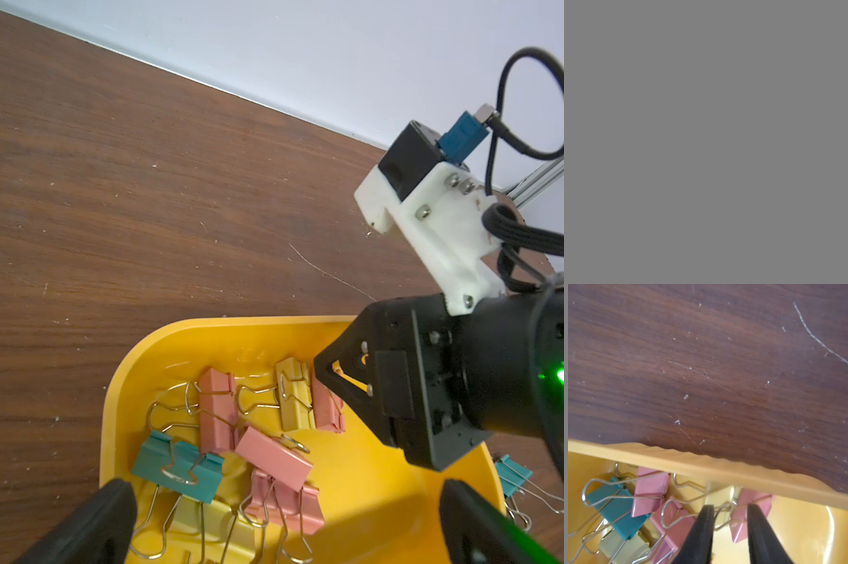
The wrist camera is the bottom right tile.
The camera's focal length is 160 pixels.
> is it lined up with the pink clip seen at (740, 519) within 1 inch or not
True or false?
false
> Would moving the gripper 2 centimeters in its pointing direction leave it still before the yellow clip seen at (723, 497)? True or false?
true
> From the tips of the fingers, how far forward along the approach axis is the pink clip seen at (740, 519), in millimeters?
23
